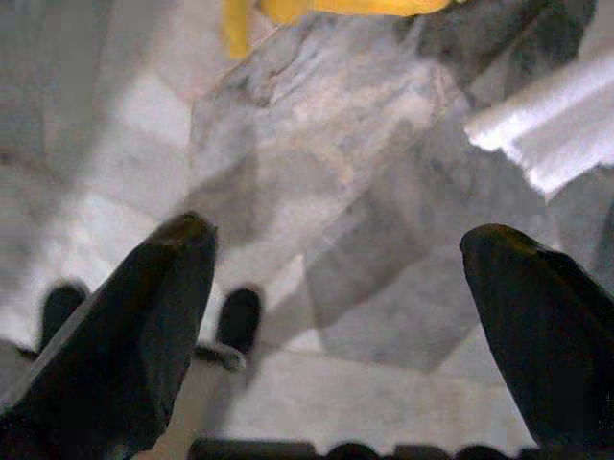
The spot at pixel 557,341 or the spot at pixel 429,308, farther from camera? The spot at pixel 429,308.
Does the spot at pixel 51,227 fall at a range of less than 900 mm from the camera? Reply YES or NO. YES.
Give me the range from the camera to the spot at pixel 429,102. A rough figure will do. Approx. 664 mm.
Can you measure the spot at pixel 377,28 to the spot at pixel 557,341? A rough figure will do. Approx. 703 mm.
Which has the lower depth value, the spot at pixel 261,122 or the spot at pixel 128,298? The spot at pixel 128,298.
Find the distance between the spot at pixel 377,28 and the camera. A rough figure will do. Approx. 665 mm.
